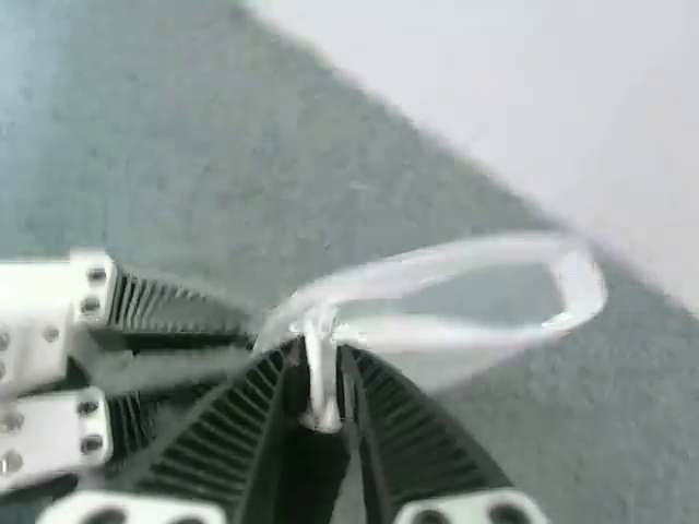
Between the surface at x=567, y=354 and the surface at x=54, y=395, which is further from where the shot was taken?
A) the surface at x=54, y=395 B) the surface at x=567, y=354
B

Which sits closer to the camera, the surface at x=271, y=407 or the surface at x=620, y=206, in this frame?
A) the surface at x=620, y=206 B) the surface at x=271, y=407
B

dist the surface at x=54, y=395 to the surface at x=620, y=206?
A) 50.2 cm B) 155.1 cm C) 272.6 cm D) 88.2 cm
A

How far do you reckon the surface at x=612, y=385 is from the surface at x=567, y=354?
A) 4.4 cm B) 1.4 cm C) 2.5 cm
A

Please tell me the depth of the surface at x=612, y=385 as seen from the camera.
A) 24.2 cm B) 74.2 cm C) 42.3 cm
C

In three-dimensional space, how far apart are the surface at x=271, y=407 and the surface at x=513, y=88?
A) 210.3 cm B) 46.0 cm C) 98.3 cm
B

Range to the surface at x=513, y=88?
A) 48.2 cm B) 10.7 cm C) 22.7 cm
A

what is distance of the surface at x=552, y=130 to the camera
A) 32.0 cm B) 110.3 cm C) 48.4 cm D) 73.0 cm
C

